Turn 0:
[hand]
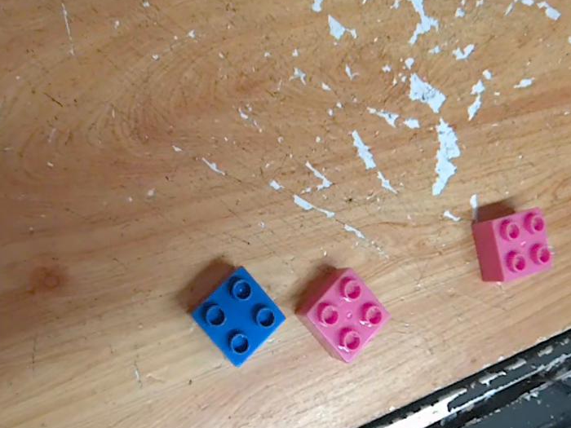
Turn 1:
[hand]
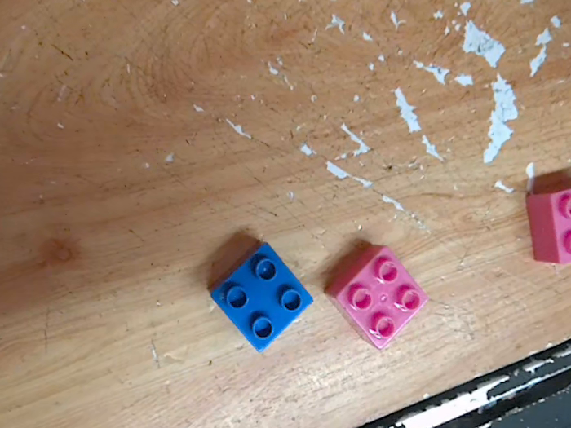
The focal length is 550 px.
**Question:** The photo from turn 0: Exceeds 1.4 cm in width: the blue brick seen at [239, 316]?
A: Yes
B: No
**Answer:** A

